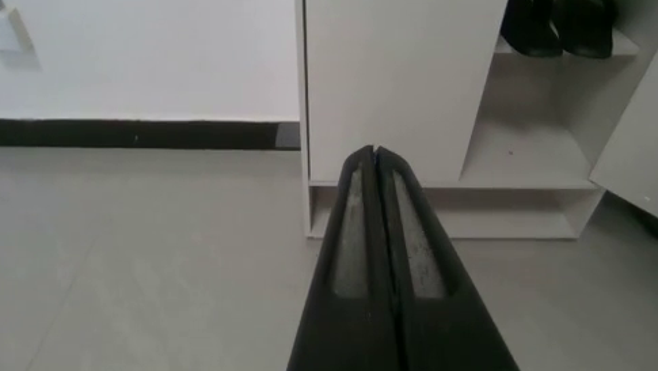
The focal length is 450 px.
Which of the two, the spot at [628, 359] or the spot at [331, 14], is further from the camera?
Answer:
the spot at [628, 359]
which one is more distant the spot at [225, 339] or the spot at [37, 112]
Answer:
the spot at [37, 112]
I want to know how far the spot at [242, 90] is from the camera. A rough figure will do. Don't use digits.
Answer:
ninety-three centimetres
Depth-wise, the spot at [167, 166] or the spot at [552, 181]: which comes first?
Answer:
the spot at [552, 181]
